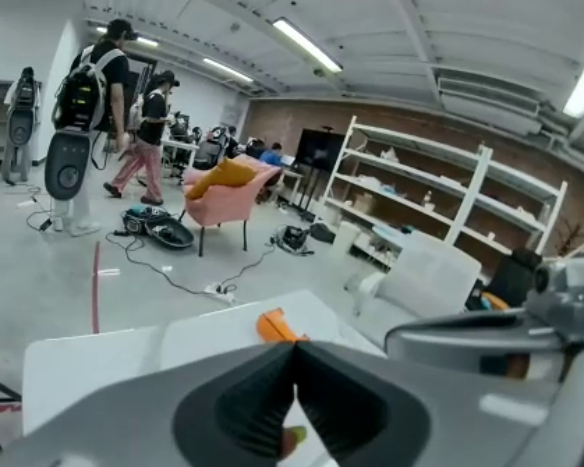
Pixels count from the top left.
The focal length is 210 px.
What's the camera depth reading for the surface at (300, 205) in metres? 4.38 metres
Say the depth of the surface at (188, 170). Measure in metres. 1.81 metres
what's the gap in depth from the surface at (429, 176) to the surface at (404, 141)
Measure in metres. 0.43 metres
